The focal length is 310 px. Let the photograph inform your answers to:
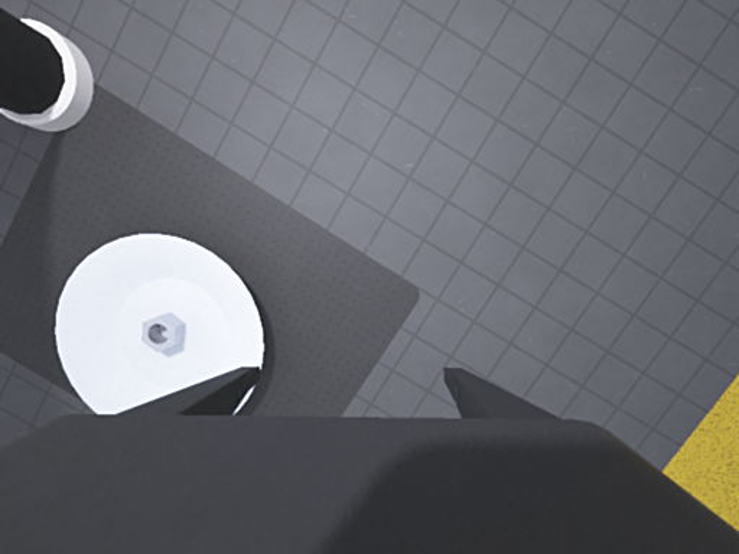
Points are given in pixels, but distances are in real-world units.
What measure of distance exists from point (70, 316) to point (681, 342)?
60.2cm

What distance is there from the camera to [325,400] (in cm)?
32.7

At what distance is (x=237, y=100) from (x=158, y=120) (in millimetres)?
80

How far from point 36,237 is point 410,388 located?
1.349ft

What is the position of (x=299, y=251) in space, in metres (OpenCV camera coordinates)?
(-0.070, -0.025, 0.310)

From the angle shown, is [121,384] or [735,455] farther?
[735,455]

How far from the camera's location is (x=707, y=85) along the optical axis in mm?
283

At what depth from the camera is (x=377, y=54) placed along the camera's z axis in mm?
288

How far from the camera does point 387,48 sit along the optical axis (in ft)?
0.94

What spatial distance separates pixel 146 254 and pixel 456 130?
0.32 metres

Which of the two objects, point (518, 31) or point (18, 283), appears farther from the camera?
point (18, 283)

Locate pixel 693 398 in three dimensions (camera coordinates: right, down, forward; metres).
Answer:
(0.327, 0.123, 0.315)

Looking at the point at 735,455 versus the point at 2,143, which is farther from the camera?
the point at 735,455

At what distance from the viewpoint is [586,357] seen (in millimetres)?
314

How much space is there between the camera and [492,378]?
319 millimetres

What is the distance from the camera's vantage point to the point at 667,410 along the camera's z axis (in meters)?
0.32

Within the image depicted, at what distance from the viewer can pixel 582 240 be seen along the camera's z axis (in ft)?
0.99
